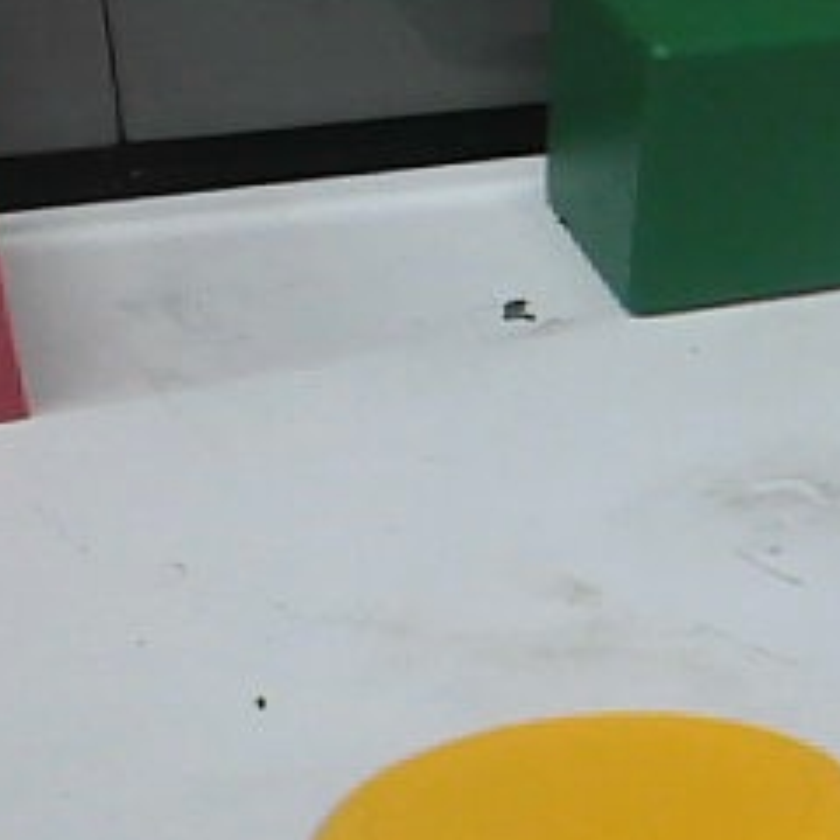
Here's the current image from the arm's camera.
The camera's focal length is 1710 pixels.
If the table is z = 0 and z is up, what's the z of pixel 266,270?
Its height is 0.0in.
